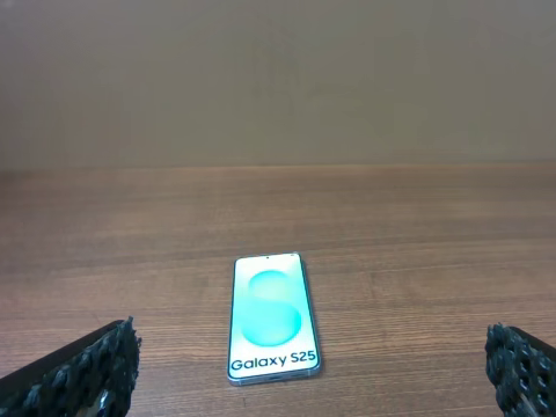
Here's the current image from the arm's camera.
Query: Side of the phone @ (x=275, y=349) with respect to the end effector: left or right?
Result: left
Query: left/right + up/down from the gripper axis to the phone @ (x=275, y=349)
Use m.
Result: left 0.034, down 0.152
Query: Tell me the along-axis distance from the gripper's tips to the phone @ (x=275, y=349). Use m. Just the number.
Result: 0.142
